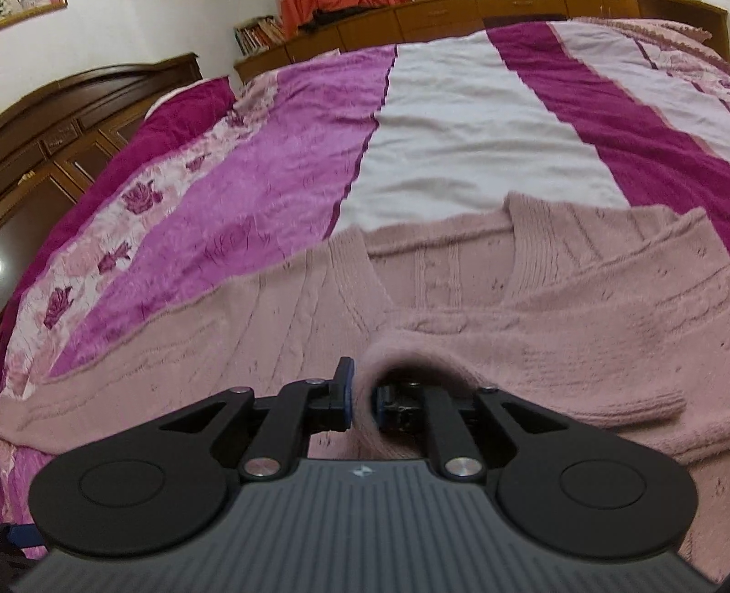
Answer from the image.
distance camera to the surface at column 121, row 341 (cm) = 30.4
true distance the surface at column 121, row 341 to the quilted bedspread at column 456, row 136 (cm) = 47.8
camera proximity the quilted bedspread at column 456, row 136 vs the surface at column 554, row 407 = surface at column 554, row 407
